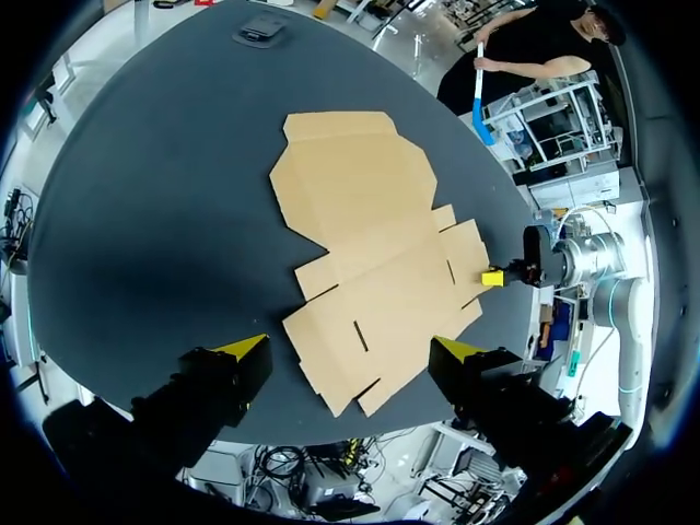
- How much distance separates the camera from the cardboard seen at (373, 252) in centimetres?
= 28.6
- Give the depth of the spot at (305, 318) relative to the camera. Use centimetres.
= 23.5
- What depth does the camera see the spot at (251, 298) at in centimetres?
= 21.0
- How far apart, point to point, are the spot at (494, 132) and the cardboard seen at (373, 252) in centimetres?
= 304.7
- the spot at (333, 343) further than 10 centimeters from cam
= Yes
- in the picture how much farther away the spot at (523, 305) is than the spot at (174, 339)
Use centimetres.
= 40.2
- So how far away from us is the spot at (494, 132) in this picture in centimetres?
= 220.1
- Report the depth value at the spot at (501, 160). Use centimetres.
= 239.2
